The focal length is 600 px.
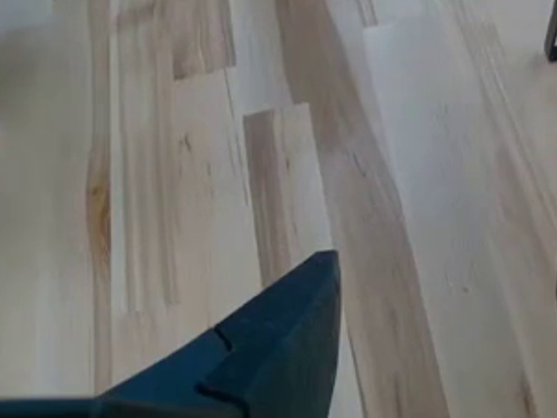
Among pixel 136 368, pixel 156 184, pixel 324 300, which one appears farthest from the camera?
pixel 156 184

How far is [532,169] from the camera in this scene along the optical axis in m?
0.333

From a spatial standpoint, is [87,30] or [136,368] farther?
[87,30]

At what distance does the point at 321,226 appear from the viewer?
1.165 ft

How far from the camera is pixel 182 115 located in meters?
0.407

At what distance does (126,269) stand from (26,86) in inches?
6.39

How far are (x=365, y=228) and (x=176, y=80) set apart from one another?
16.9 centimetres

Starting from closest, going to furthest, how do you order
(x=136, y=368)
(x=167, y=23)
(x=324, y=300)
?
(x=324, y=300) → (x=136, y=368) → (x=167, y=23)

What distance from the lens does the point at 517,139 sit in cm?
34.1

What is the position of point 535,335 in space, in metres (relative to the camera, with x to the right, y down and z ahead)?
(0.136, 0.068, 0.302)

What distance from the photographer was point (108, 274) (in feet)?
1.245

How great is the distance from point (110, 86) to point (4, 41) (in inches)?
3.85

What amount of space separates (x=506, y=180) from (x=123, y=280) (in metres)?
0.232

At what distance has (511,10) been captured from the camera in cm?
37.3

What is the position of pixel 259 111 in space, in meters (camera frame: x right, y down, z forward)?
(-0.010, -0.063, 0.394)

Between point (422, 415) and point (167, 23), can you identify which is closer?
point (422, 415)

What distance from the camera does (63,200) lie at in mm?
406

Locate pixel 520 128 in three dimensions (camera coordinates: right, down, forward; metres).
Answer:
(0.147, -0.049, 0.343)

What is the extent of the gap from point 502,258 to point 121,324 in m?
0.218

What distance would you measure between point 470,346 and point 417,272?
0.049 m

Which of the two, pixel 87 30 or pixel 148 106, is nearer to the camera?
pixel 148 106

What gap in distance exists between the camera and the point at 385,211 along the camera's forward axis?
0.348 m

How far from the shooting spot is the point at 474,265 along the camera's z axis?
0.323 meters
